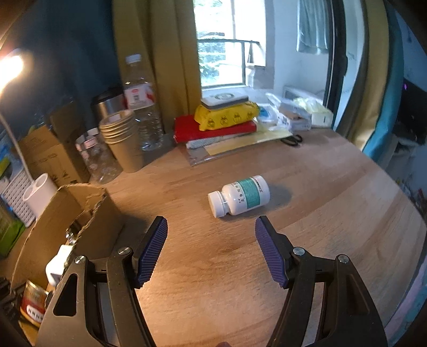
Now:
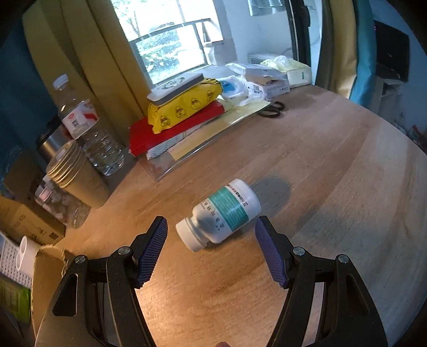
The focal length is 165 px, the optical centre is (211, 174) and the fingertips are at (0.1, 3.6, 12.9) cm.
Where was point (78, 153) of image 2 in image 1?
[134, 122]
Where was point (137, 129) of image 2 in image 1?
[183, 122]
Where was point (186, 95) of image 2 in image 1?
[232, 109]
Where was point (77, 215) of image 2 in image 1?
[106, 173]
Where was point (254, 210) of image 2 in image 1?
[265, 198]
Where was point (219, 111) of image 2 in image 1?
[251, 129]
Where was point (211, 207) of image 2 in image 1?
[238, 186]
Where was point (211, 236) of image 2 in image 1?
[232, 207]
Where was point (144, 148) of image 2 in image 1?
[187, 138]
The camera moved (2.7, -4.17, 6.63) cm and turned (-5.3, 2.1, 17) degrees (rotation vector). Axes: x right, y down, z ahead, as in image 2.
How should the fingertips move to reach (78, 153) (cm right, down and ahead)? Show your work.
In image 1: (134, 122)
Lens distortion: too large to triangulate
Depth by eye ≈ 18.9 cm
Right of the camera ≈ -20.3 cm
Down from the camera ≈ -3.2 cm
From the fingertips = (right, down, depth) − fingertips = (-20.3, -3.2, 18.9) − (0.1, 3.6, 12.9) = (-20.4, -6.8, 6.0) cm
If I closed now, would that point be between the fingertips? no
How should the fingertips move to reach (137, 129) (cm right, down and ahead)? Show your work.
In image 1: (183, 122)
Lens distortion: too large to triangulate
Depth by eye ≈ 29.5 cm
Right of the camera ≈ -14.6 cm
Down from the camera ≈ -9.0 cm
From the fingertips = (right, down, depth) − fingertips = (-14.6, -9.0, 29.5) − (0.1, 3.6, 12.9) = (-14.7, -12.6, 16.6) cm
If I closed now, would that point be between the fingertips? no
